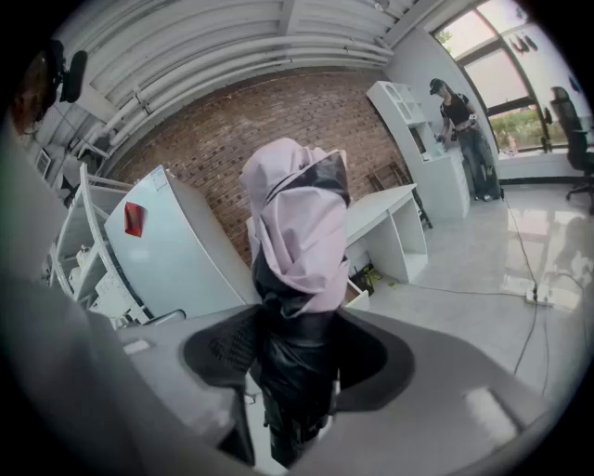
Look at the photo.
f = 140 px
[INFO] distance camera to the surface at (291, 125): 113.7 cm
[INFO] distance camera to the folded pale-pink-and-black fabric umbrella: 8.8 cm
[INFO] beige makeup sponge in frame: NO
[INFO] the surface at (336, 133) to the surface at (227, 232) dist: 144.6 cm
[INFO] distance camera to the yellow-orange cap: Not in the image
